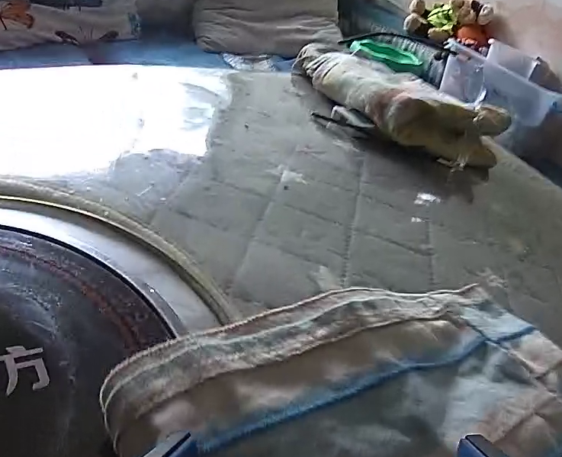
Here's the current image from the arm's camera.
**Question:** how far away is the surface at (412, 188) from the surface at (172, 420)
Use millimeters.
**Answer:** 330 mm

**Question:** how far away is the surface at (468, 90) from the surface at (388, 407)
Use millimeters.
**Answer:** 1787 mm

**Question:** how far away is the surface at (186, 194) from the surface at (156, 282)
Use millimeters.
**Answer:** 87 mm

